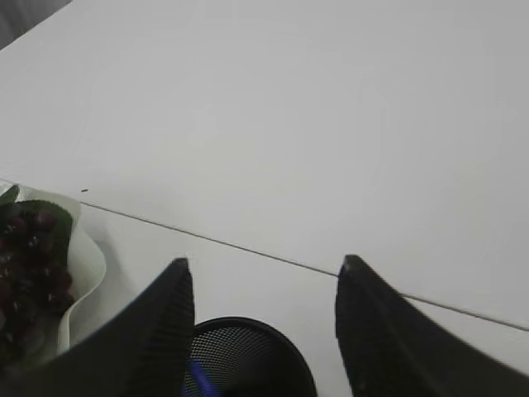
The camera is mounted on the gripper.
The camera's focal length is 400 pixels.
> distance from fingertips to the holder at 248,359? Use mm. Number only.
104
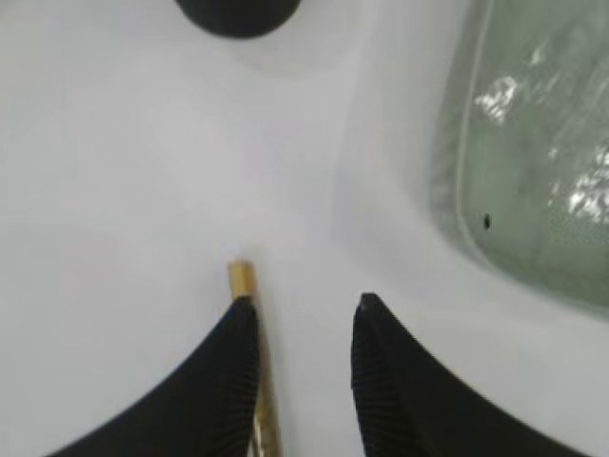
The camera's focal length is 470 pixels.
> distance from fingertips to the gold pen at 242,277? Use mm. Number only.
138
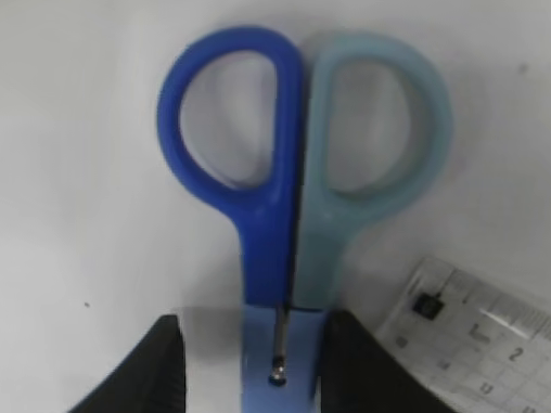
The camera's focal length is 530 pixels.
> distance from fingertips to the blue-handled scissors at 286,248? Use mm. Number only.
26
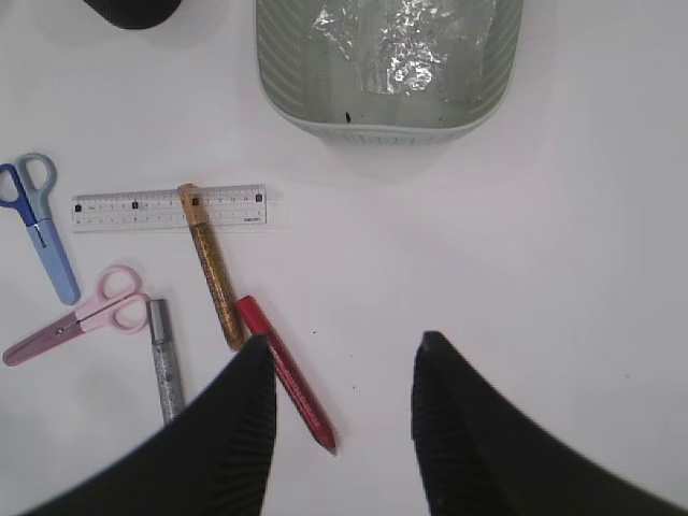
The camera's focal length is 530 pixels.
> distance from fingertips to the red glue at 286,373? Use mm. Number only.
279
